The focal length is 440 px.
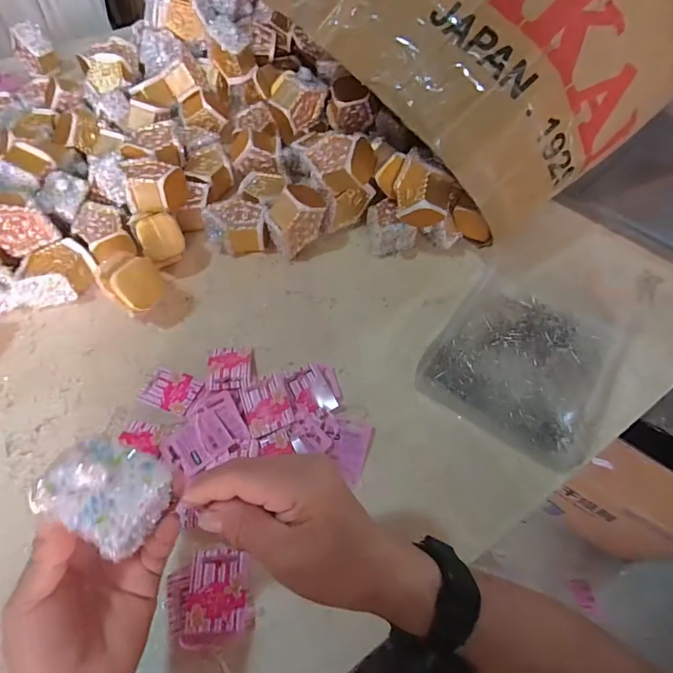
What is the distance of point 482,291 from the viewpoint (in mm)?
564

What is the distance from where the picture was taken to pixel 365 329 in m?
0.548

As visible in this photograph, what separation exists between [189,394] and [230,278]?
0.586 feet

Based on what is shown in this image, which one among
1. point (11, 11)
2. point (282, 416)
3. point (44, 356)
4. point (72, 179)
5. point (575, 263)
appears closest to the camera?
point (282, 416)

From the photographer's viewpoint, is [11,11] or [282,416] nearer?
[282,416]

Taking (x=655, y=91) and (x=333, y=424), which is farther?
(x=655, y=91)

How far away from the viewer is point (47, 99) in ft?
2.451

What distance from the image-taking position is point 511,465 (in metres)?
0.467

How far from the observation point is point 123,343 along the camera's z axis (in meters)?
0.522

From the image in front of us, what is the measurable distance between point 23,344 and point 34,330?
2.2cm

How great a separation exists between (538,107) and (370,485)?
16.80 inches

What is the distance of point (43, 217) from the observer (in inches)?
21.22

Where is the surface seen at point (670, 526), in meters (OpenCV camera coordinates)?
(0.756, 0.429, 1.004)

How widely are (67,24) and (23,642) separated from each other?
1.649 m

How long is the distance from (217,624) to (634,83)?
698mm

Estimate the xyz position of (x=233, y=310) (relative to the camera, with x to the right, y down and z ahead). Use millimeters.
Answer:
(-129, -33, 560)

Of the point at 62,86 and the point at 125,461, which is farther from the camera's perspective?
the point at 62,86

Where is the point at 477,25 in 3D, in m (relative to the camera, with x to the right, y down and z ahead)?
(0.148, -0.326, 0.465)

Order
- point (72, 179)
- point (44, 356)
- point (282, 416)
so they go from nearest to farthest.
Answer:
1. point (282, 416)
2. point (44, 356)
3. point (72, 179)

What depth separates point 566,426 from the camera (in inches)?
18.80

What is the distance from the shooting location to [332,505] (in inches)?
9.23

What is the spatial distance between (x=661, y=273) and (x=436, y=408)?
0.501 metres

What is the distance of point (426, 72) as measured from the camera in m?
0.473
